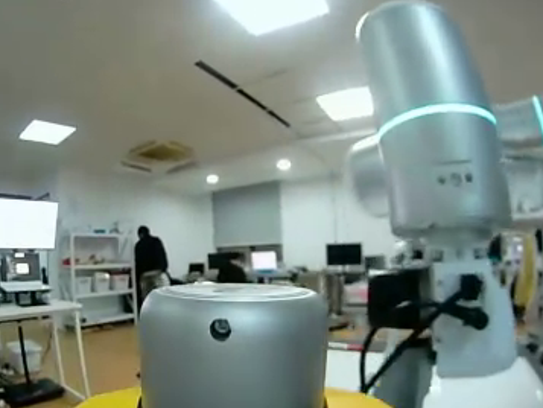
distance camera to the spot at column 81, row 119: 3.10 m.
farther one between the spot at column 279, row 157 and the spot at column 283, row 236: The spot at column 283, row 236.
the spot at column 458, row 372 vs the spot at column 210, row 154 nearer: The spot at column 458, row 372.
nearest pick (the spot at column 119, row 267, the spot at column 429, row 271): The spot at column 429, row 271.
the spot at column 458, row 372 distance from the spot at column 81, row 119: 3.85 m.
